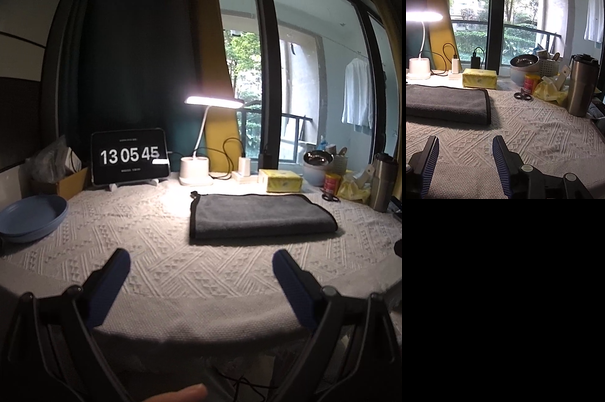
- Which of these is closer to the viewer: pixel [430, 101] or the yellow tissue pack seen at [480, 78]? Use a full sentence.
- From the camera's viewpoint, the closer of pixel [430, 101] and the yellow tissue pack seen at [480, 78] is pixel [430, 101].
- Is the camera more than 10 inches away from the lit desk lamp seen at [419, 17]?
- yes
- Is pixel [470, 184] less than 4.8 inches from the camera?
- no
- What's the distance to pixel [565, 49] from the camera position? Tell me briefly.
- Pixel [565, 49] appears at a camera distance of 87.5 inches.
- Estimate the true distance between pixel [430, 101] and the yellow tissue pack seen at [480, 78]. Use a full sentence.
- A straight line from pixel [430, 101] to the yellow tissue pack seen at [480, 78] would be 8.2 inches long.
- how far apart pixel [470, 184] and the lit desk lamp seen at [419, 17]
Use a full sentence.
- The distance from pixel [470, 184] to the lit desk lamp seen at [419, 17] is 20.1 inches.
